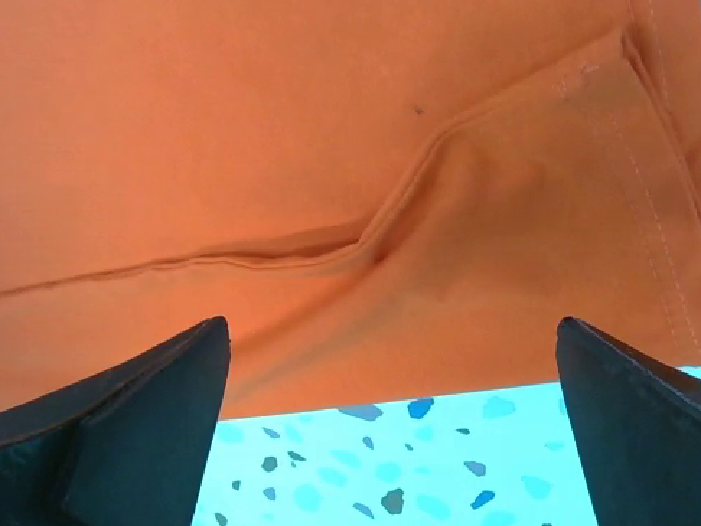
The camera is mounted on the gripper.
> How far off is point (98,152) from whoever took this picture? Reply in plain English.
About 247 millimetres from the camera.
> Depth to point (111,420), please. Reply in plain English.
90 millimetres or so.
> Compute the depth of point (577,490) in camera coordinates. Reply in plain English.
Its depth is about 242 millimetres.
